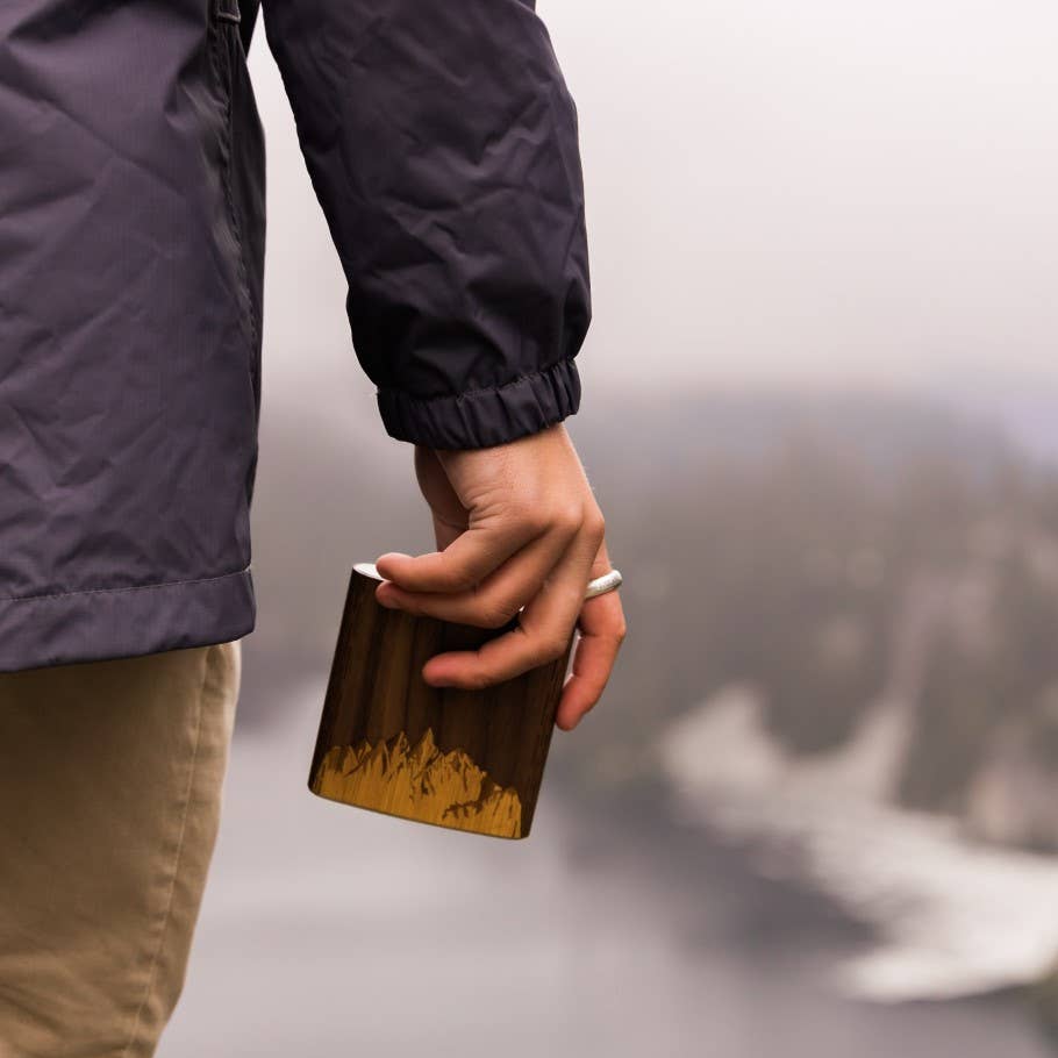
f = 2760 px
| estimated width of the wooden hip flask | 10.4 cm |
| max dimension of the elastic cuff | 7.8 cm |
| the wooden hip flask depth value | 120.9 cm |
